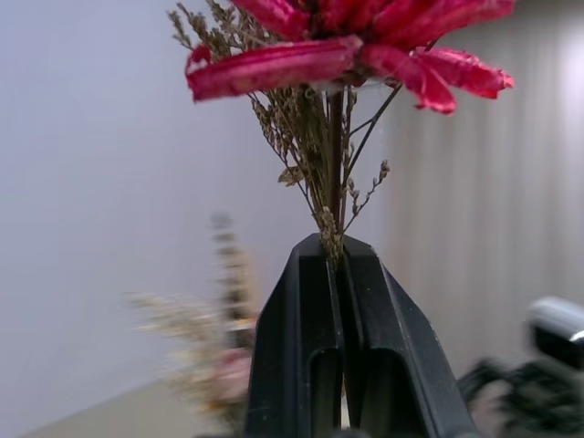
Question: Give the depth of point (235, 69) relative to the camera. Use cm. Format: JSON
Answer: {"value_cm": 6.3}

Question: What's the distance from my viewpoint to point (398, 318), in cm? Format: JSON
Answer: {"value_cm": 6.6}

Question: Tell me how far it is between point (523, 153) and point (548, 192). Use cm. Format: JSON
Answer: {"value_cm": 13.0}

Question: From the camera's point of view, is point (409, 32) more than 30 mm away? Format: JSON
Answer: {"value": true}

